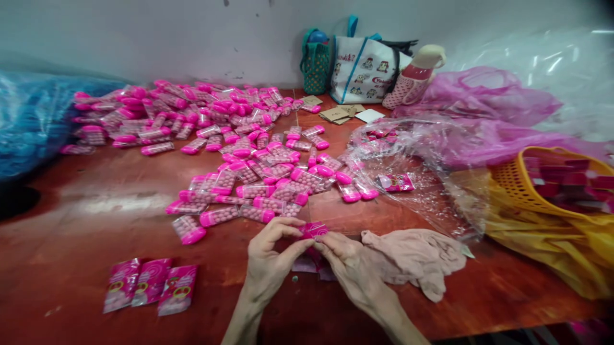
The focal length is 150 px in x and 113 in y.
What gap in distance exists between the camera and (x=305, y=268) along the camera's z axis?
0.255 m

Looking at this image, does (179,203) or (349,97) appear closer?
(179,203)

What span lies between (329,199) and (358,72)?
531 mm

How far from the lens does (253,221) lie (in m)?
0.304

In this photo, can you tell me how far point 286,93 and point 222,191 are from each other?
587 mm

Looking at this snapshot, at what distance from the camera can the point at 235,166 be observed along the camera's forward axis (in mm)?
342

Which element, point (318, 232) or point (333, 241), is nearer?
point (333, 241)

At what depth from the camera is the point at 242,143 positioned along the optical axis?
1.244ft

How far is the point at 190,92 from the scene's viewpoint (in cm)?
44.3

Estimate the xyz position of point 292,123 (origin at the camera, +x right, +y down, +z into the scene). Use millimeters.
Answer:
(-58, -210, 500)

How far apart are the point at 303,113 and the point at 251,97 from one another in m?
0.198

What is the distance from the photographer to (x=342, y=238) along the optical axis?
23.3 cm

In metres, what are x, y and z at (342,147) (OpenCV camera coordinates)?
(0.094, -0.092, 0.438)

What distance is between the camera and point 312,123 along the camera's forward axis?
1.663ft

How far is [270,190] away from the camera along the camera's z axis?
32.3cm

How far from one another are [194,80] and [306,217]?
0.768 meters

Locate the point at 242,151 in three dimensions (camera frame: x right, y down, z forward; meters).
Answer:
(-0.162, -0.065, 0.361)

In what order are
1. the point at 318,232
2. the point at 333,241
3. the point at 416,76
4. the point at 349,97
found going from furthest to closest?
the point at 349,97
the point at 416,76
the point at 318,232
the point at 333,241

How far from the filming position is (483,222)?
0.282 metres

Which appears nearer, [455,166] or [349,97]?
[455,166]

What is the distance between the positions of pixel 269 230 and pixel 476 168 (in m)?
0.377

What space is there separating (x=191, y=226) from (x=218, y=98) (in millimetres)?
471

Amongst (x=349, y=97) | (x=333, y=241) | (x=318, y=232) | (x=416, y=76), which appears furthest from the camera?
(x=349, y=97)
